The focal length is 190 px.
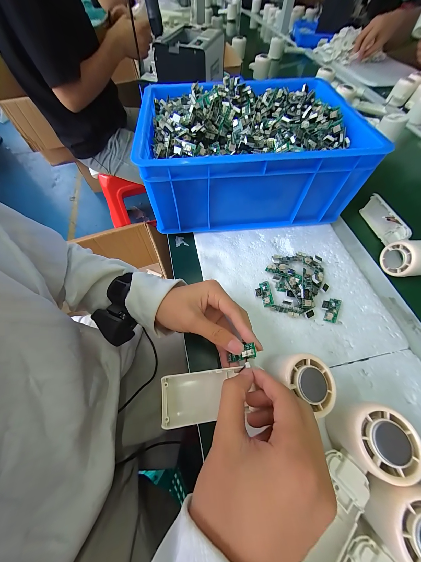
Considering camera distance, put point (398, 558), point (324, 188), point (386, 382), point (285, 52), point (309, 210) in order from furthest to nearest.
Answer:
point (285, 52)
point (309, 210)
point (324, 188)
point (386, 382)
point (398, 558)

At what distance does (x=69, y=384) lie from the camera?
8.33 inches

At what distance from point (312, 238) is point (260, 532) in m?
0.352

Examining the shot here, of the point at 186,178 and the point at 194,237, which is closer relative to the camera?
the point at 186,178

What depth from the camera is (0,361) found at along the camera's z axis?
168 mm

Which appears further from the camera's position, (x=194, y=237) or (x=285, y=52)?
(x=285, y=52)

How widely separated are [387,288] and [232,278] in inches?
9.79

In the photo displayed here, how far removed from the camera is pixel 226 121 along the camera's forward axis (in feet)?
0.949

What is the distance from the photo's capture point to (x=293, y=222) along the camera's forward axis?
347 mm

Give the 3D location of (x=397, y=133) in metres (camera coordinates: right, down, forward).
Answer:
(0.471, -0.372, 0.486)

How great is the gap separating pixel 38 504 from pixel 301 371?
0.291 meters

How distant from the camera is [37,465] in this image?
191mm

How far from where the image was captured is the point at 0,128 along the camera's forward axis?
1.694m

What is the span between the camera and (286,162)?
0.245 meters

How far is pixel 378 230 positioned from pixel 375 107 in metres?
0.512

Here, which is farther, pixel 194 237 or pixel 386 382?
pixel 194 237

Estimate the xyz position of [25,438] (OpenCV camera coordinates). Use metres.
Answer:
(-0.179, 0.151, 0.186)

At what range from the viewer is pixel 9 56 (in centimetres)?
52.8

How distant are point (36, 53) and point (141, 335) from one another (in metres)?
0.762

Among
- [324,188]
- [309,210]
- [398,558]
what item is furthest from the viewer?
[309,210]

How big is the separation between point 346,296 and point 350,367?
10.0 cm

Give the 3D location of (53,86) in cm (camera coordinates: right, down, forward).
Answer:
(-45.5, -56.3, 55.7)

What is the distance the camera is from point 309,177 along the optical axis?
0.270 metres
